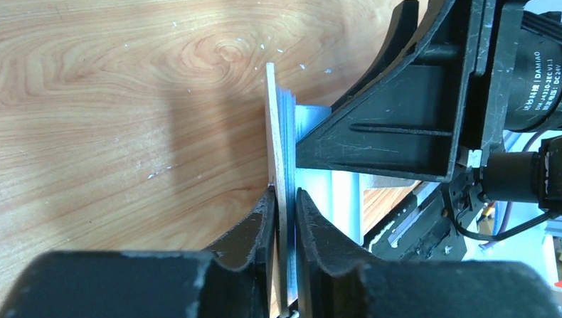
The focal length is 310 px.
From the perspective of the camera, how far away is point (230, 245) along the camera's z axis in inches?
3.22

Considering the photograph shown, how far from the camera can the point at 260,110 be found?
19.7 cm

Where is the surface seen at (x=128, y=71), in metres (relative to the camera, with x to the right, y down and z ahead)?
(-0.074, -0.043, 0.151)

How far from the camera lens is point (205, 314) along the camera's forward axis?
36 millimetres

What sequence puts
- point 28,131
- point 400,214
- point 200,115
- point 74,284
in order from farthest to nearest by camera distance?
1. point 400,214
2. point 200,115
3. point 28,131
4. point 74,284

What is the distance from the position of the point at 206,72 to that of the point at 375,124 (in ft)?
0.32

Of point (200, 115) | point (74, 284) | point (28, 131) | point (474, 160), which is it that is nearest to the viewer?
point (74, 284)

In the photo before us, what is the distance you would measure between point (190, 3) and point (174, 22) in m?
0.01

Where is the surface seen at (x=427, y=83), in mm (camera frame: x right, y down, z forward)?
(72, -37, 150)

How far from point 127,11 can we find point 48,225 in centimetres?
10.5

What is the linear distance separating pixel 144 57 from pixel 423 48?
0.443 ft

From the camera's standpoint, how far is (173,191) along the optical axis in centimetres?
16.2

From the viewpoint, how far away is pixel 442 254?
13.14 inches

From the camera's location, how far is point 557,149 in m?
0.32

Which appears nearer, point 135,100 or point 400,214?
point 135,100

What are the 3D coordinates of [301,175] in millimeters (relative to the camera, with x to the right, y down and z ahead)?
(11, 9, 167)

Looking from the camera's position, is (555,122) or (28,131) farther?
(555,122)

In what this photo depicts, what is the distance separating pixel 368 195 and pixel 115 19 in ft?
0.71

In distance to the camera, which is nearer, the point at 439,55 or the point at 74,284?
the point at 74,284

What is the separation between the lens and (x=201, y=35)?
0.17 meters

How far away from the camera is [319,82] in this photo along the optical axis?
0.23 m

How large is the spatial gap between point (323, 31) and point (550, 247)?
2.483 ft

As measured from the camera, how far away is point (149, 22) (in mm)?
157
